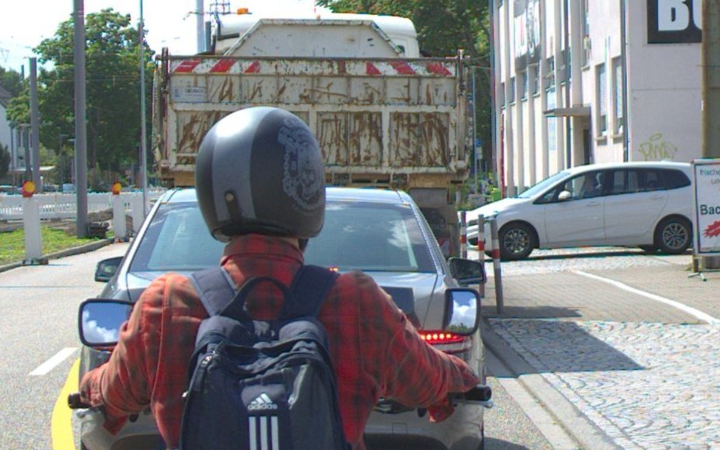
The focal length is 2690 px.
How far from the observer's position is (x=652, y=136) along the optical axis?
49738 millimetres

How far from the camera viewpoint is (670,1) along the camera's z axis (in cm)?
4950

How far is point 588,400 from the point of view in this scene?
17.9 metres

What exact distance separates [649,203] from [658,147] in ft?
11.2

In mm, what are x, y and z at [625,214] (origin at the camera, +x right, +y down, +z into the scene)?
(4568, -192, 46298)

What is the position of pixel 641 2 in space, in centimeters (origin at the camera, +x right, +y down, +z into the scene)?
(539, -422, 5145)

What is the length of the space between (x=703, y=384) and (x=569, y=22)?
1951 inches

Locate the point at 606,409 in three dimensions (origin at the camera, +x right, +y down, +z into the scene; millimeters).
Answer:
(1571, 1168, 17158)

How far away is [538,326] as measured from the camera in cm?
2549

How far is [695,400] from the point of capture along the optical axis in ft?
57.4

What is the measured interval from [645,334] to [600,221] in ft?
72.7

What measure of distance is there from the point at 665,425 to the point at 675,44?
34.1 meters

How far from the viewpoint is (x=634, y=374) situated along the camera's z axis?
19822 mm

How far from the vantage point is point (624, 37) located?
180 ft

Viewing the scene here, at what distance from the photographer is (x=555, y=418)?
17.0 metres

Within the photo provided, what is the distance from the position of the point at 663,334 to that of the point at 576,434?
8112 mm

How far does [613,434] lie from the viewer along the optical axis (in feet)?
51.3
